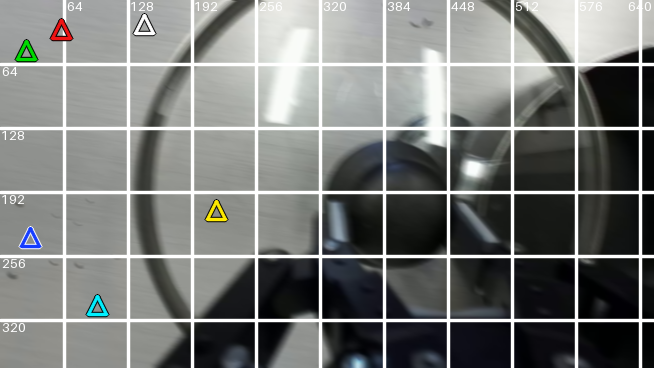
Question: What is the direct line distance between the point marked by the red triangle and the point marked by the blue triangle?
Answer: 22.0 cm

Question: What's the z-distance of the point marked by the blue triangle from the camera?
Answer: 40.3 cm

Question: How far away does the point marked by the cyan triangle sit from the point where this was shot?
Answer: 40.6 cm

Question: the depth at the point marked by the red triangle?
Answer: 37.9 cm

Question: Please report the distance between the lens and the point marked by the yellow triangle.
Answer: 38.5 cm

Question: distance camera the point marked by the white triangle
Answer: 37.3 cm

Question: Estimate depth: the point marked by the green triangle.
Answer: 38.3 cm

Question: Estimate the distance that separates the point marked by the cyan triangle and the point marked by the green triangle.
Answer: 27.5 cm

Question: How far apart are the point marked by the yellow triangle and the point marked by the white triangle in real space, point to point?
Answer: 19.9 cm

